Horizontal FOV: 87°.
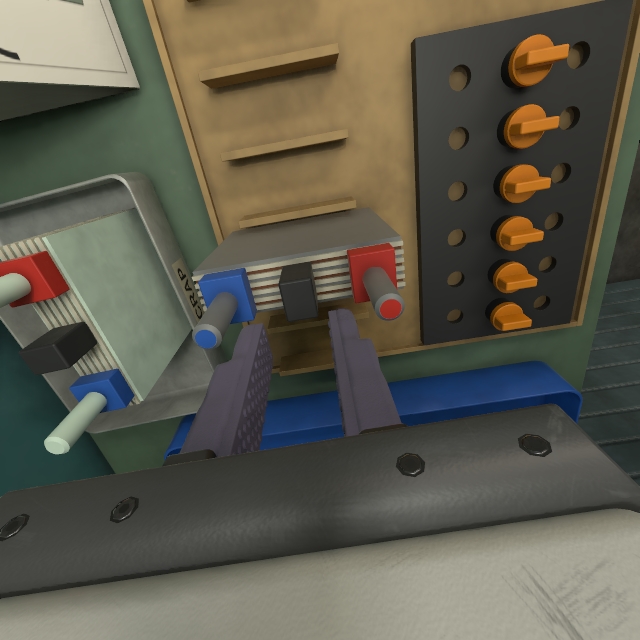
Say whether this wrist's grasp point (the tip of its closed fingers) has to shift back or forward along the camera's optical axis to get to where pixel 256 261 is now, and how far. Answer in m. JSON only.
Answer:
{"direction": "forward", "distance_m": 0.051}

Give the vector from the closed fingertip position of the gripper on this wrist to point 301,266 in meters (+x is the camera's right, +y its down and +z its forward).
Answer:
(-0.002, -0.038, 0.042)

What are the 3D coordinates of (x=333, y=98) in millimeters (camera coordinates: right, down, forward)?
(11, -178, 268)

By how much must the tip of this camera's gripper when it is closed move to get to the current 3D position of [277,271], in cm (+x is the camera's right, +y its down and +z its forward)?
(-1.7, -3.7, 5.2)

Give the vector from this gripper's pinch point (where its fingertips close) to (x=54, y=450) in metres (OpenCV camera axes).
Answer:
(-0.147, 0.069, 0.043)

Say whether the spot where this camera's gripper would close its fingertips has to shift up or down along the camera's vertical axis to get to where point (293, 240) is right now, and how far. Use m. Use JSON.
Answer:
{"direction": "up", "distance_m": 0.063}

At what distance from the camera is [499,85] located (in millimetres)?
256

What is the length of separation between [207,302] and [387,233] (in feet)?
0.388

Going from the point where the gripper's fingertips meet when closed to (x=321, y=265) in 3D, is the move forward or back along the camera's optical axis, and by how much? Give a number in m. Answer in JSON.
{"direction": "forward", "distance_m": 0.051}

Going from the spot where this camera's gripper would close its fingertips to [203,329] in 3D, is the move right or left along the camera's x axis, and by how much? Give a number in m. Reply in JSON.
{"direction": "left", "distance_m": 0.045}

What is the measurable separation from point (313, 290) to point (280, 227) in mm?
131

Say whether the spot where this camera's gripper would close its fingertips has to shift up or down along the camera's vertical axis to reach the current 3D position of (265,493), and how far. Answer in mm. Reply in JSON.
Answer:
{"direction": "down", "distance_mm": 22}

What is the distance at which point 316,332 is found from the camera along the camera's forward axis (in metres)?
0.363

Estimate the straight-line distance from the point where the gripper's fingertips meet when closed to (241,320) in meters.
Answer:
0.064

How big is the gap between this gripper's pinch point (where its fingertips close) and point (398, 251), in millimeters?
89

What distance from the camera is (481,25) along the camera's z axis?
0.240 metres

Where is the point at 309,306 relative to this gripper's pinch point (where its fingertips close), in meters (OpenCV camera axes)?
(0.003, -0.014, 0.029)

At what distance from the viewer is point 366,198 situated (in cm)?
30.3

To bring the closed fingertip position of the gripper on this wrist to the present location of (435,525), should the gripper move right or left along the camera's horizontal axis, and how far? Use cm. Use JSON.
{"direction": "right", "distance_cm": 2.5}

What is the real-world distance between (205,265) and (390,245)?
0.117 metres
